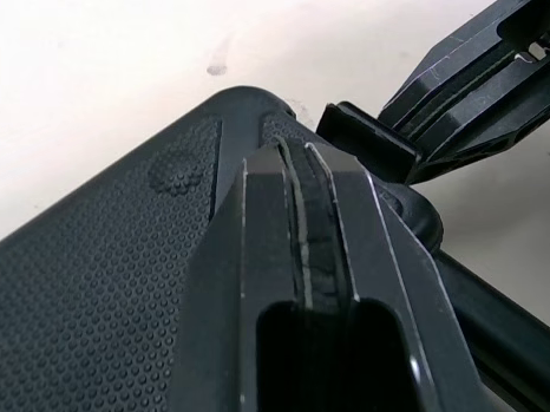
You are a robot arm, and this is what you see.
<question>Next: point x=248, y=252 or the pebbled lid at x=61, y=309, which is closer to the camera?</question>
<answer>Point x=248, y=252.</answer>
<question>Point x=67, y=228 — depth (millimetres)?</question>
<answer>About 104 mm.</answer>
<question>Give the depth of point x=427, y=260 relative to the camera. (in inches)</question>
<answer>About 2.6 in.</answer>
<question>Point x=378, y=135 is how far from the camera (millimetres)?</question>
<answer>About 115 mm.</answer>
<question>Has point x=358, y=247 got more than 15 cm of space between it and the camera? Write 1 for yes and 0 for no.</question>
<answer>0</answer>
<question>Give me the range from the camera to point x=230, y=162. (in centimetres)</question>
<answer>About 10.4 cm.</answer>
